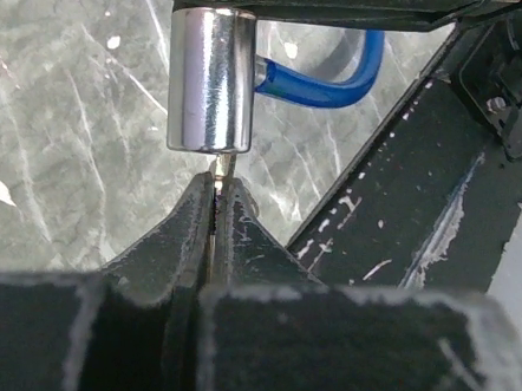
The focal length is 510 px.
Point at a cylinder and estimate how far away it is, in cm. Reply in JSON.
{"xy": [213, 33], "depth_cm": 13.7}
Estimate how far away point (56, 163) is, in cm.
21.9
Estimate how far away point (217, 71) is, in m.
0.137
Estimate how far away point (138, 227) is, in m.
0.228
